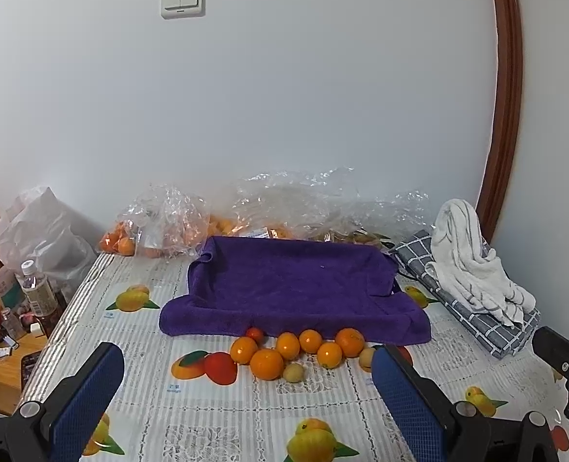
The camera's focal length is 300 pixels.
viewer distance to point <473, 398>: 0.305 m.
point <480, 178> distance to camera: 0.703 m.
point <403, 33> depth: 0.527 m.
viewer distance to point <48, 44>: 0.422 m.
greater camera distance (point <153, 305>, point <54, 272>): Point <54, 272>.
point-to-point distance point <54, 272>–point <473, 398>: 0.802 m.
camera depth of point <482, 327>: 0.396 m.
